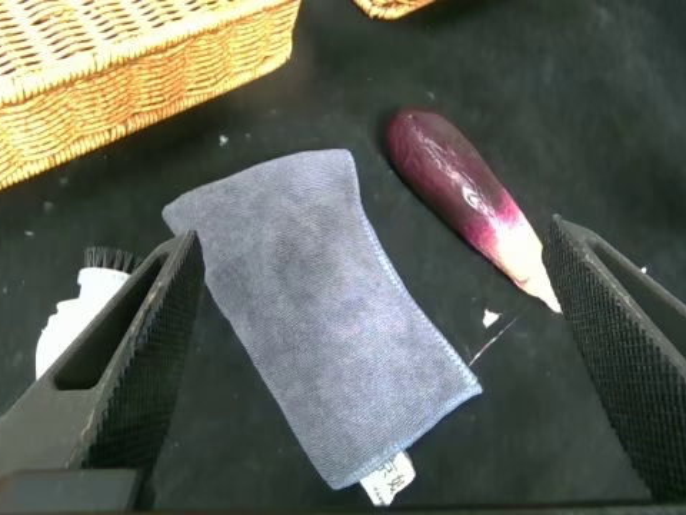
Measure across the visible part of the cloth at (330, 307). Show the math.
True span ≈ 16.7 cm
Edge pixels: (246, 169), (412, 443)
Span in pixels = √((412 - 246)² + (443 - 169)²) = 320 px
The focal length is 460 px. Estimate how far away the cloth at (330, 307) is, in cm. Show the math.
Distance from the camera = focal length × true span / span in pixels = 460 × 16.7 / 320 = 24.0 cm
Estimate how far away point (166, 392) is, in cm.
9.2
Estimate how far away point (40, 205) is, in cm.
24.4
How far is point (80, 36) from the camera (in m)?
0.270
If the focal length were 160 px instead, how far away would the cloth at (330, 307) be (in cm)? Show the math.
Distance from the camera = focal length × true span / span in pixels = 160 × 16.7 / 320 = 8.3 cm
